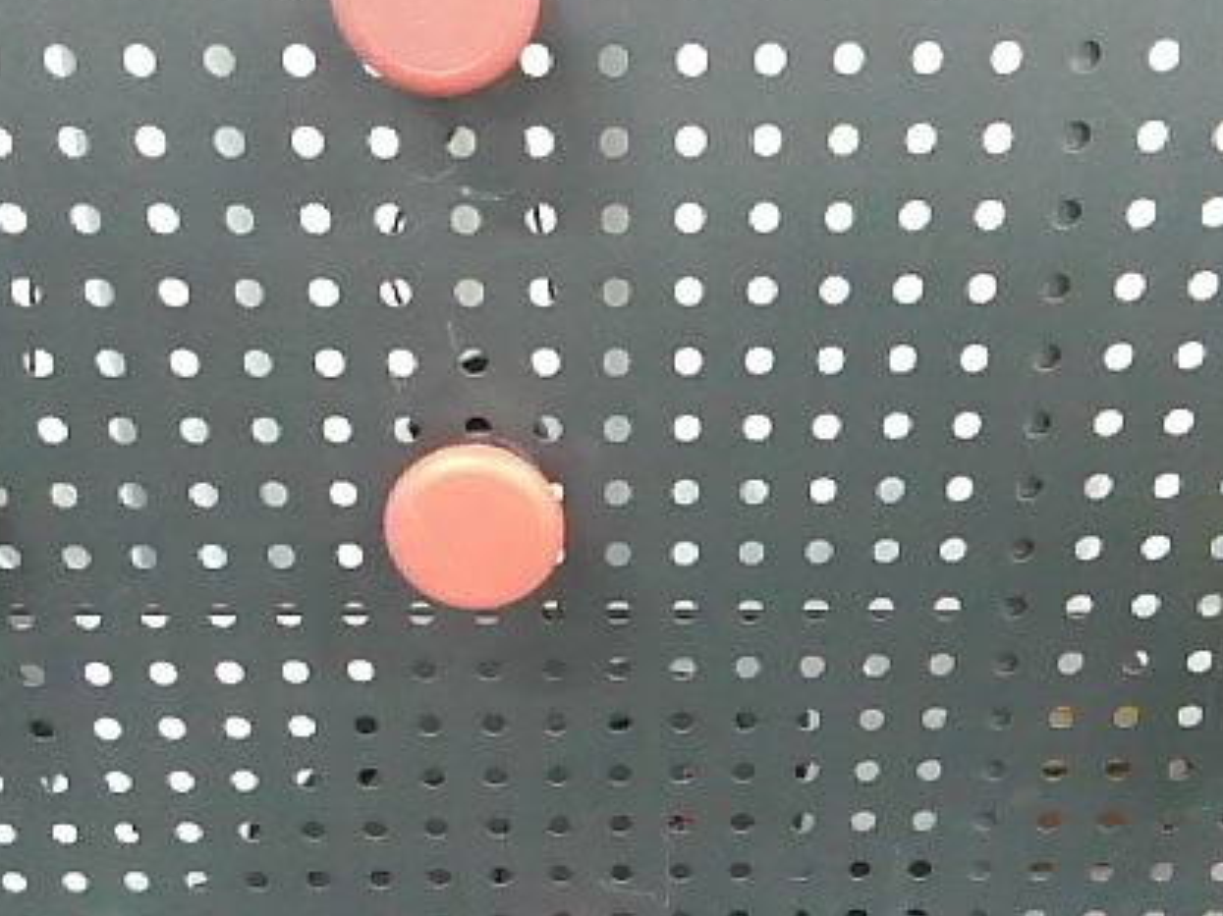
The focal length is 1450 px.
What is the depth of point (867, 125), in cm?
29.9
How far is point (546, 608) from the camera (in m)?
0.348
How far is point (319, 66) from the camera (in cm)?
29.4
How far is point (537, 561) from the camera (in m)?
0.317
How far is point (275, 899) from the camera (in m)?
0.384
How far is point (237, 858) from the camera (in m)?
0.378
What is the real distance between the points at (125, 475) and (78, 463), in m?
0.011
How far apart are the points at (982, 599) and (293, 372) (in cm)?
16.8
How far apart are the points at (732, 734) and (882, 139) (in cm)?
14.7
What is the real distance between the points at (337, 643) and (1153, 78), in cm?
21.9
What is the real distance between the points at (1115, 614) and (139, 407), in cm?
23.2
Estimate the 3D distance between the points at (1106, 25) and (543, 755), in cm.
20.9
